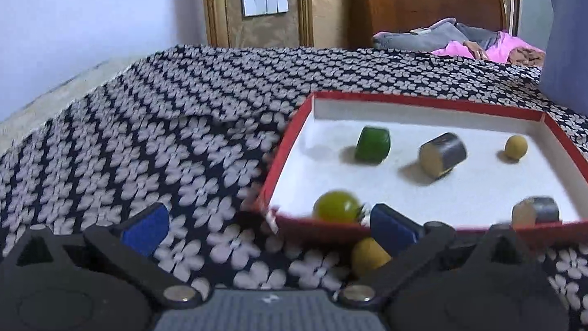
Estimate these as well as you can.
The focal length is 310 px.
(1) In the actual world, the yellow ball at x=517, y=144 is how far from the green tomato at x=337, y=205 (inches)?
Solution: 8.7 in.
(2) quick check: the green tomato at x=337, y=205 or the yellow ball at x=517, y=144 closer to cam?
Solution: The green tomato.
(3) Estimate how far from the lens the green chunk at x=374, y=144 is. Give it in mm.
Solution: 268 mm.
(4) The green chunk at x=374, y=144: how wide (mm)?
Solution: 31 mm.
